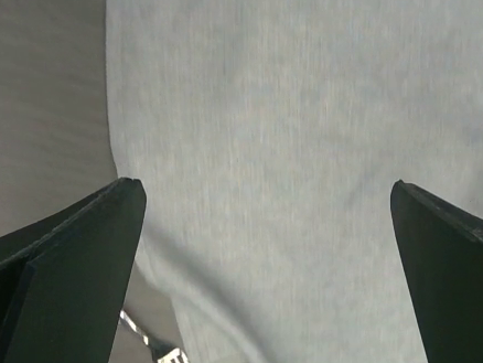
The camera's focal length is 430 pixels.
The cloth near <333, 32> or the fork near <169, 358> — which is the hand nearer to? The cloth.
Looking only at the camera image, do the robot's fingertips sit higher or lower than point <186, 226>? Higher.
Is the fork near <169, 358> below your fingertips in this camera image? Yes.
